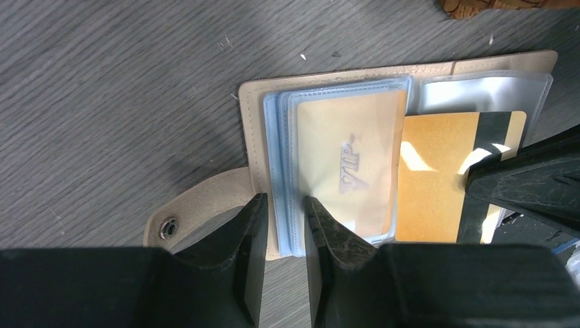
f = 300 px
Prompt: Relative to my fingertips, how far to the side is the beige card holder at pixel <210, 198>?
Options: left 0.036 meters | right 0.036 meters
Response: left 0.036 meters

